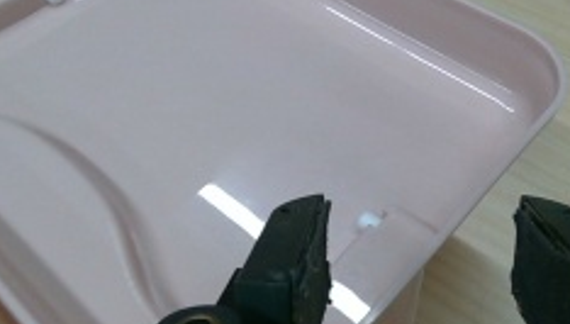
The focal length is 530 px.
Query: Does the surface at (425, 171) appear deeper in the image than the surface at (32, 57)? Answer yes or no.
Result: No.
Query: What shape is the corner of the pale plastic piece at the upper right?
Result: It is smoothly rounded.
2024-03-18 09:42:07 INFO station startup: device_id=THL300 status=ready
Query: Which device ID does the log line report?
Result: The log line reports the device ID THL300.
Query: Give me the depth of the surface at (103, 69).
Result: 0.21m.
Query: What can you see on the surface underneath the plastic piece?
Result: It has a light, wood-like grain.
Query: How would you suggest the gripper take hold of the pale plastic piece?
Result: Pinch it gently by its edge.
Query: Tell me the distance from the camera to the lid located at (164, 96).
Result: 0.20m.
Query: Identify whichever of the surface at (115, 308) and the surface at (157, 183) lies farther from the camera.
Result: The surface at (157, 183).
